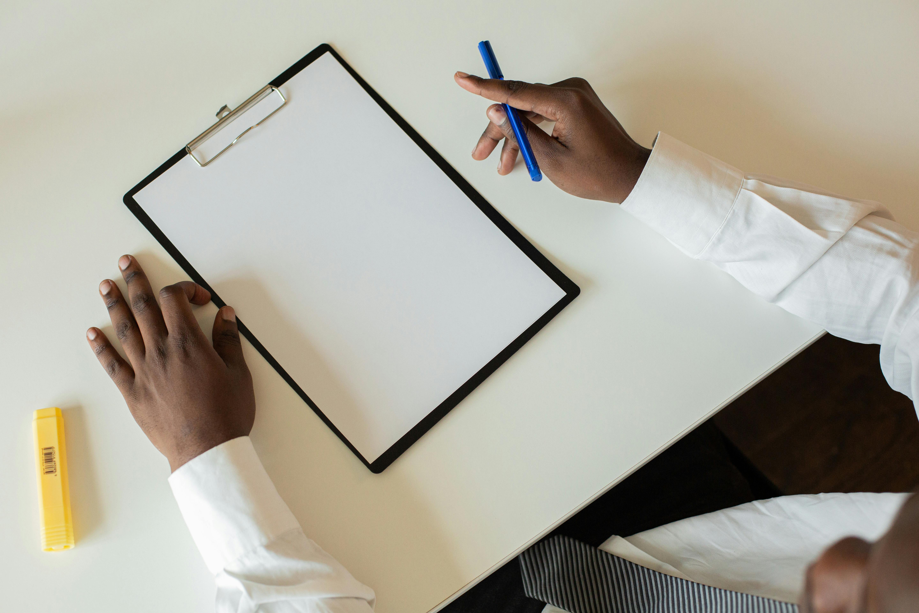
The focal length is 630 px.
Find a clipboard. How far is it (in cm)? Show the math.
Pixel: (352, 254)
Edge pixels: (205, 132), (488, 375)
Size in pixels = sqrt((488 - 205)^2 + (375 - 132)^2) = 373 px
Physical size: about 32.6 cm
Distance from the camera = focal length * physical size / size in pixels = 630 * 32.6 / 373 = 55.1 cm
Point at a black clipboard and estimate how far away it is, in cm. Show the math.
Pixel: (459, 180)
Edge pixels: (187, 147), (510, 353)
Size in pixels = sqrt((510 - 187)^2 + (353 - 147)^2) = 383 px
Physical size: about 33.6 cm
Distance from the camera = focal length * physical size / size in pixels = 630 * 33.6 / 383 = 55.3 cm
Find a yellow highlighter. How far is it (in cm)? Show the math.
Pixel: (52, 481)
Edge pixels: (47, 409), (58, 550)
Size in pixels = sqrt((58 - 47)^2 + (550 - 409)^2) = 141 px
Physical size: about 11.2 cm
Distance from the camera = focal length * physical size / size in pixels = 630 * 11.2 / 141 = 50.0 cm
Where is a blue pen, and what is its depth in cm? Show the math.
Pixel: (510, 112)
Edge pixels: (482, 40), (538, 180)
Size in pixels = sqrt((538 - 482)^2 + (180 - 40)^2) = 151 px
Physical size: about 13.2 cm
Distance from the camera = focal length * physical size / size in pixels = 630 * 13.2 / 151 = 55.1 cm
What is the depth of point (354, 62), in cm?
60.4
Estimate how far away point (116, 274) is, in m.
0.55
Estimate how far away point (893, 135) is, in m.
0.61
